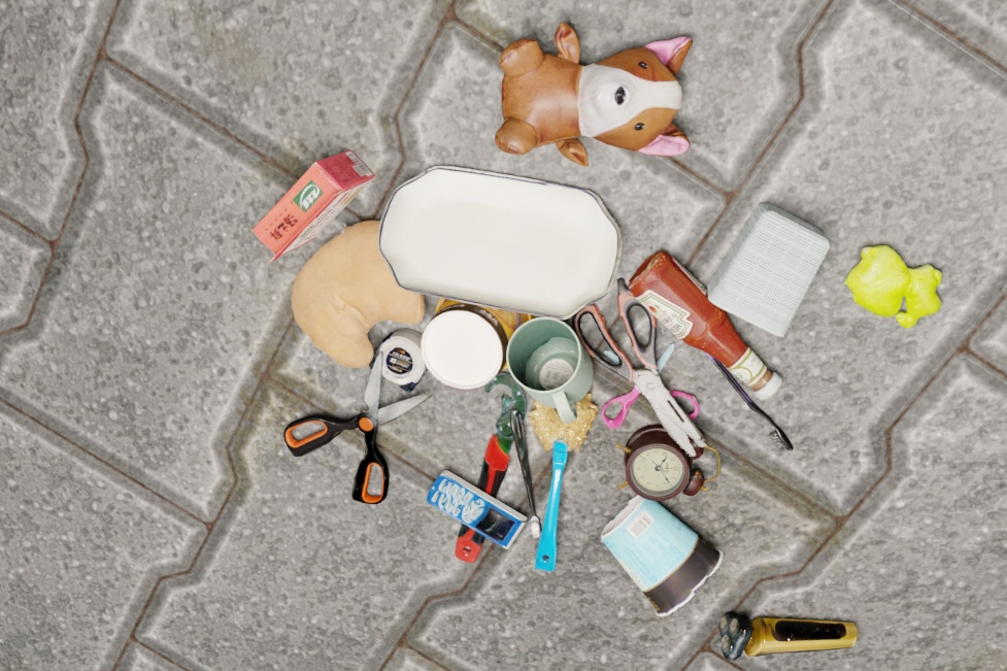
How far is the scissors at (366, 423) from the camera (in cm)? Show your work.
Edge pixels: (423, 394), (364, 503)
Physical size across the line of sight ≈ 15.5 cm
Apparent size = √((423 − 364)² + (503 − 394)²) = 124 px
Focal length ≈ 950 px
Distance = focal length × physical size / apparent size = 950 × 15.5 / 124 = 118.8 cm
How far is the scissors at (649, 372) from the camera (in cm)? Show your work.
Edge pixels: (621, 295), (689, 457)
Physical size across the line of sight ≈ 20.1 cm
Apparent size = √((689 − 621)² + (457 − 295)²) = 176 px
Distance = focal length × physical size / apparent size = 950 × 20.1 / 176 = 108.5 cm
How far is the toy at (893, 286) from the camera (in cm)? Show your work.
Edge pixels: (852, 269), (939, 308)
Physical size across the line of sight ≈ 10.3 cm
Apparent size = √((939 − 852)² + (308 − 269)²) = 95 px
Distance = focal length × physical size / apparent size = 950 × 10.3 / 95 = 103.0 cm
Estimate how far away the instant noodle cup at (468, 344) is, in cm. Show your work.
Edge pixels: (488, 307), (447, 385)
Physical size across the line of sight ≈ 10.1 cm
Apparent size = √((488 − 447)² + (385 − 307)²) = 88 px
Distance = focal length × physical size / apparent size = 950 × 10.1 / 88 = 109.0 cm
